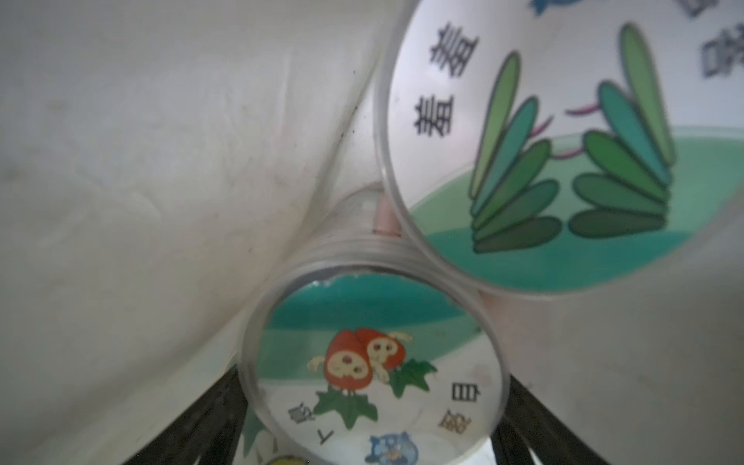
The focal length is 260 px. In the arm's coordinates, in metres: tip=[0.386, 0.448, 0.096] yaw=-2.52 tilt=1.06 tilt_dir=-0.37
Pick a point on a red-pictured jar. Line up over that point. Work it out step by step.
Red-pictured jar: pixel (374, 362)
Going straight down, the gripper lands at: (369, 379)
Error right in the picture ≈ 0.017 m
Error up in the picture ≈ 0.007 m
Picture right, in the arm's axes = (cos(yaw), sin(yaw)) = (cos(-2.52), sin(-2.52)) = (-0.813, -0.582)
Picture up, in the arm's axes = (-sin(yaw), cos(yaw)) = (0.582, -0.813)
Move = error right * picture right + error up * picture up = 0.017 * (-0.813, -0.582) + 0.007 * (0.582, -0.813) = (-0.010, -0.016) m
Goal = tip + move = (0.386, 0.448) + (-0.010, -0.016) = (0.376, 0.432) m
Distance to move = sqrt((-0.010)^2 + (-0.016)^2) = 0.019 m
Lined up to begin with (within 0.02 m)? 0.019 < 0.02, so yes
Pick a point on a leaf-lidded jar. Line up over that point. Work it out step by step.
Leaf-lidded jar: pixel (564, 140)
Going straight down, the gripper lands at: (369, 379)
Error right in the picture ≈ 0.071 m
Error up in the picture ≈ 0.050 m
Picture right, in the arm's axes = (cos(yaw), sin(yaw)) = (cos(-2.52), sin(-2.52)) = (-0.813, -0.582)
Picture up, in the arm's axes = (-sin(yaw), cos(yaw)) = (0.582, -0.813)
Move = error right * picture right + error up * picture up = 0.071 * (-0.813, -0.582) + 0.050 * (0.582, -0.813) = (-0.029, -0.082) m
Goal = tip + move = (0.386, 0.448) + (-0.029, -0.082) = (0.357, 0.366) m
Distance to move = sqrt((-0.029)^2 + (-0.082)^2) = 0.087 m
Lined up to begin with (within 0.02 m)? 0.087 >= 0.02, so no
